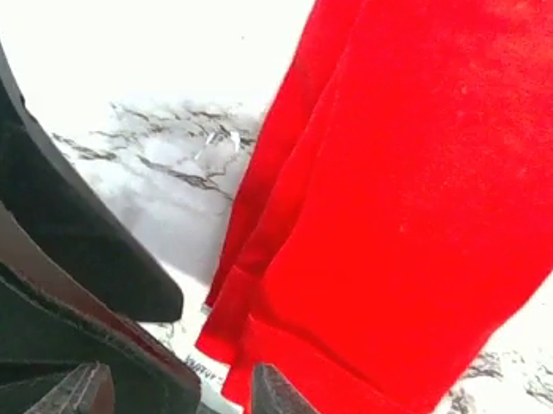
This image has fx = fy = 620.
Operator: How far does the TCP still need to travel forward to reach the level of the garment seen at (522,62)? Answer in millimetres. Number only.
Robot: 76
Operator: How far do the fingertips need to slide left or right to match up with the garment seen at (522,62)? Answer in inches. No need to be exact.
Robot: 4 to the right
